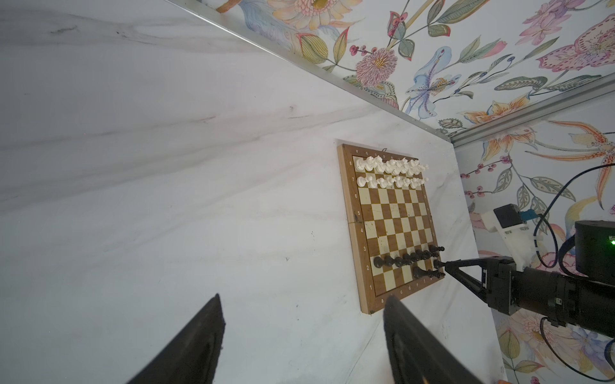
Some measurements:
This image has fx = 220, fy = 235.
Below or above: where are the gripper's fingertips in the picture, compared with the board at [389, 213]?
below
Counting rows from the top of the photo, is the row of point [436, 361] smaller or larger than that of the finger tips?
larger
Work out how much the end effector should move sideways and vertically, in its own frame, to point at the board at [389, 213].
right by 15.3 centimetres / down by 12.2 centimetres
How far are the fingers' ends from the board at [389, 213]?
32.3 centimetres
